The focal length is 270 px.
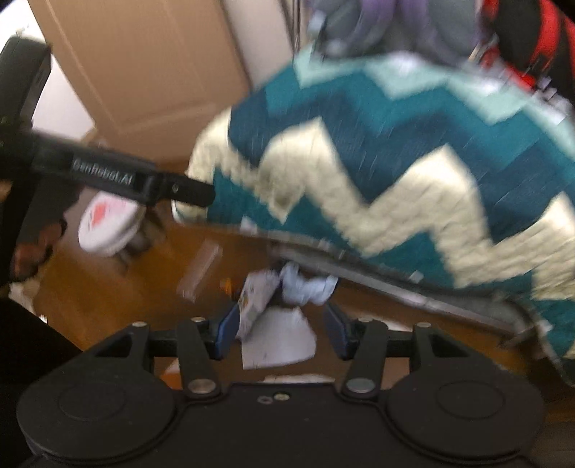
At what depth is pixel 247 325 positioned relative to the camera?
524 mm

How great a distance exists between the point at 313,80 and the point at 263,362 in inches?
20.90

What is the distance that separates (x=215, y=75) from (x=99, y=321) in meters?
0.823

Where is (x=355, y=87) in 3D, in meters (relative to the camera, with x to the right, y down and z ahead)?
(0.097, -0.211, 0.338)

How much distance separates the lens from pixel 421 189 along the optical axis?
230 mm

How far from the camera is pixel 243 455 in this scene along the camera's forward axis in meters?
0.035

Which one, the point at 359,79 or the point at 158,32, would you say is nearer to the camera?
the point at 359,79

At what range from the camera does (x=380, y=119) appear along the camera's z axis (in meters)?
0.279

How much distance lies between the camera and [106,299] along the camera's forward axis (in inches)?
27.27

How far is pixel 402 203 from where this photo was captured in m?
0.252

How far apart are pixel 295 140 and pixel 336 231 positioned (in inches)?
4.95

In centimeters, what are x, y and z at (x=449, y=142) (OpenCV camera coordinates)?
(17.1, -9.8, 23.7)

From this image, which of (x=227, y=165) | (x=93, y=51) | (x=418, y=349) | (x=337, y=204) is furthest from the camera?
(x=93, y=51)

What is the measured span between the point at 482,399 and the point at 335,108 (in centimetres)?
33.2

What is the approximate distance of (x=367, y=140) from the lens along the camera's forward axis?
0.851 feet

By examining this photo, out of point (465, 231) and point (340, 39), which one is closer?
point (465, 231)

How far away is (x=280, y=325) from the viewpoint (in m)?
0.551

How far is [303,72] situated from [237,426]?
0.480 m

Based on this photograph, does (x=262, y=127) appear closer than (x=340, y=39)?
Yes

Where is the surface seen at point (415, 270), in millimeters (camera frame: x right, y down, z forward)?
(167, 46, 322)

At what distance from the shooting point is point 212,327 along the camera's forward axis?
9.7 cm

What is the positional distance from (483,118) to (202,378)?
15.07 inches

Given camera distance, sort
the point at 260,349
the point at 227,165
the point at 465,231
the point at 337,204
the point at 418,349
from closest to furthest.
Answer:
the point at 418,349 → the point at 465,231 → the point at 337,204 → the point at 227,165 → the point at 260,349
